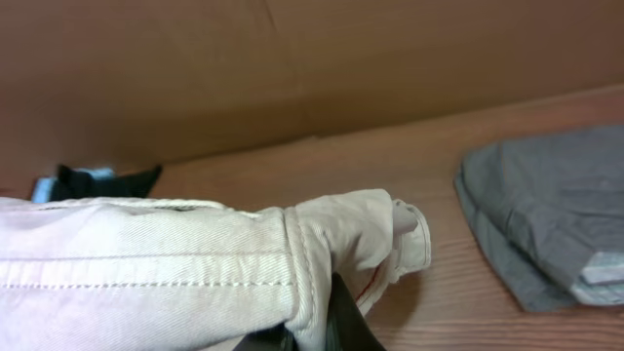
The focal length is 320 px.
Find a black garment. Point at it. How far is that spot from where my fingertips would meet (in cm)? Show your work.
Where the fingertips would meet: at (308, 290), depth ~ 9.5 cm
Black garment: at (76, 185), depth ~ 74.7 cm
Forward = object depth - fingertip depth = 74.7 - 9.5 = 65.2 cm
Right of the fingertips ~ -55.5 cm
Down from the fingertips ~ -0.7 cm
Total distance = sqrt(forward**2 + right**2 + down**2) = sqrt(65.2**2 + (-55.5)**2 + (-0.7)**2) = 85.6 cm
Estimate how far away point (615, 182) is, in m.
0.466
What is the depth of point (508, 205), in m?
0.454
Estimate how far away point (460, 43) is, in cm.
51.9
